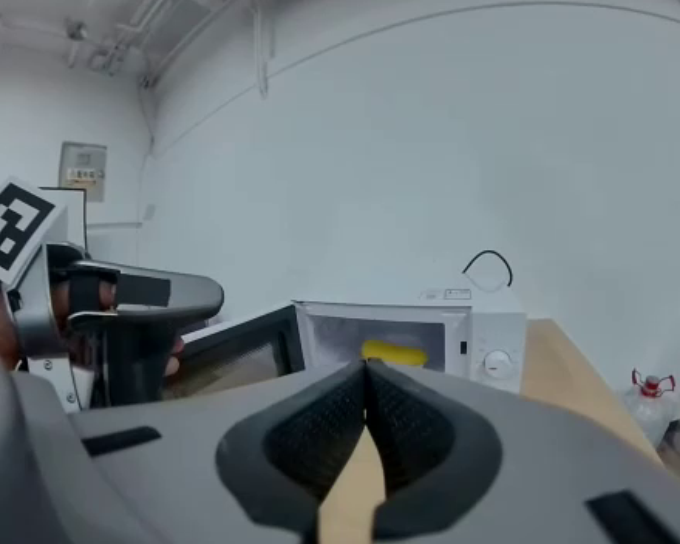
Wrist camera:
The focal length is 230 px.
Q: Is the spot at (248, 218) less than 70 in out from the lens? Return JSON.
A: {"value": true}
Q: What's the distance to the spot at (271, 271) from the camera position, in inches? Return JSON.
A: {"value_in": 48.5}
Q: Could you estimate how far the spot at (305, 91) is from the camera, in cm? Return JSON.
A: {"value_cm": 97.1}
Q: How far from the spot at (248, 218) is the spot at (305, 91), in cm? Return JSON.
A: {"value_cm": 74.4}
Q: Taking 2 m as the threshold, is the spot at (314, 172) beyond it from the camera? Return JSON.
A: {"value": false}
